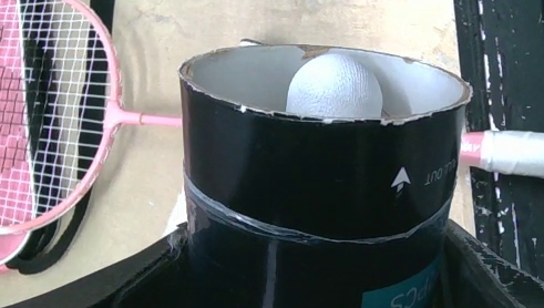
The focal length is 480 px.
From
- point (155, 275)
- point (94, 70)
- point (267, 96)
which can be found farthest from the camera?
point (94, 70)

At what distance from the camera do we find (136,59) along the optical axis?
0.411m

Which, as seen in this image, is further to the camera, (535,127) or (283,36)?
(283,36)

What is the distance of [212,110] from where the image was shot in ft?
0.305

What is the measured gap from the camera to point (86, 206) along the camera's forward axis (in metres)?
0.406

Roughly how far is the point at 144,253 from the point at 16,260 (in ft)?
1.100

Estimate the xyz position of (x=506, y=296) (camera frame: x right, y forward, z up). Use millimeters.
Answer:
(45, 85, -27)

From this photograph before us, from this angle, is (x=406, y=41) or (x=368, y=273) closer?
(x=368, y=273)

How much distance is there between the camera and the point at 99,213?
0.401 metres

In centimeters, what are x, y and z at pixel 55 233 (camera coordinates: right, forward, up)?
(-16.8, 40.9, -6.3)

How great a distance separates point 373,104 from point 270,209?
1.78 inches

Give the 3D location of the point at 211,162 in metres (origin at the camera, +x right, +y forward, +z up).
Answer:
(-0.011, 0.097, -0.002)

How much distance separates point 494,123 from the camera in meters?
0.287

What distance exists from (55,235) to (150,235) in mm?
83

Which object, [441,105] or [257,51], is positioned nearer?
[441,105]

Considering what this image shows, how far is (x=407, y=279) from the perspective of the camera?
9.9 cm

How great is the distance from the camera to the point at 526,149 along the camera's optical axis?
9.79 inches

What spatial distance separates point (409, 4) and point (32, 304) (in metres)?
0.302

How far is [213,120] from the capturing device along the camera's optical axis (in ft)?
0.307

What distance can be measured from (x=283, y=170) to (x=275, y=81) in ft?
0.173

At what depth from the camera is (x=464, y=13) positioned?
30.7 centimetres

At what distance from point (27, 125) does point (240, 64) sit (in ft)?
1.098

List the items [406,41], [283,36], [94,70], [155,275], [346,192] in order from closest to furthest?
[346,192]
[155,275]
[406,41]
[283,36]
[94,70]
